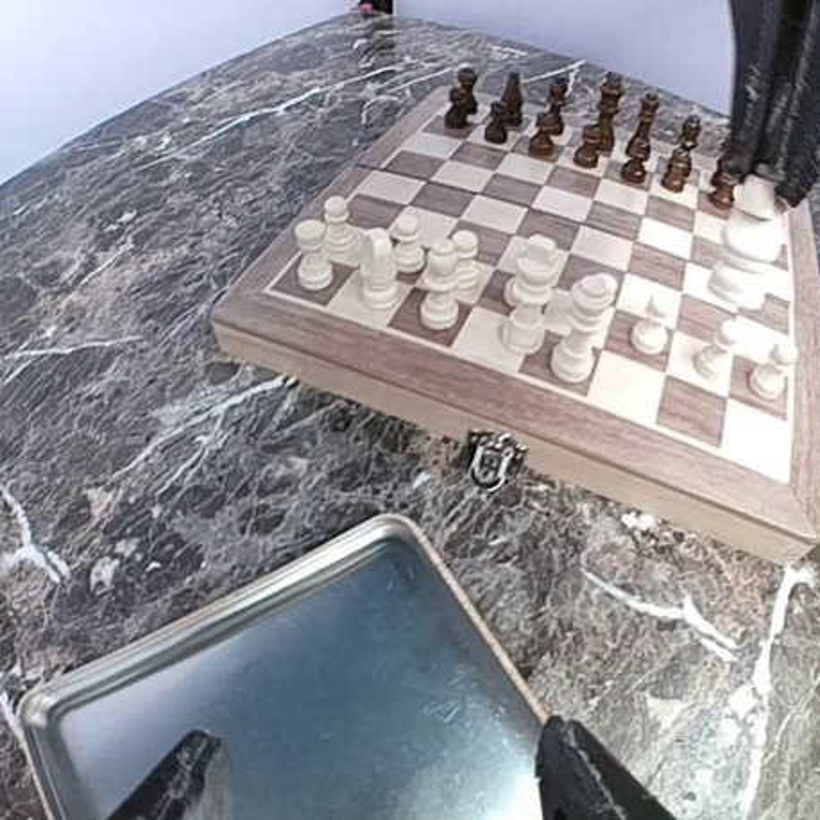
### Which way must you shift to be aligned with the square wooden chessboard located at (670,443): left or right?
right

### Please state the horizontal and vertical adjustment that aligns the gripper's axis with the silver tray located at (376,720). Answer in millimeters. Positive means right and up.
(-1, -82)

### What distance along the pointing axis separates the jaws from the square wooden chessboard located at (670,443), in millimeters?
144

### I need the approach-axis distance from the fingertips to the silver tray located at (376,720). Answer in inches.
3.0

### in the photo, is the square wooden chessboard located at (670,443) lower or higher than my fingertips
higher

